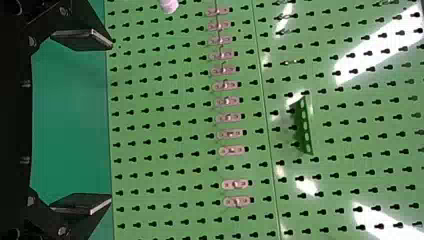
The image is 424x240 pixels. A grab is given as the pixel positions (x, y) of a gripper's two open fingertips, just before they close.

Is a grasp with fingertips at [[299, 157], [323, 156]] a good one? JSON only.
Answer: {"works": false, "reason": "off_balance"}

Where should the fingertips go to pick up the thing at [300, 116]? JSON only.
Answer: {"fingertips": [[297, 126], [319, 125]]}

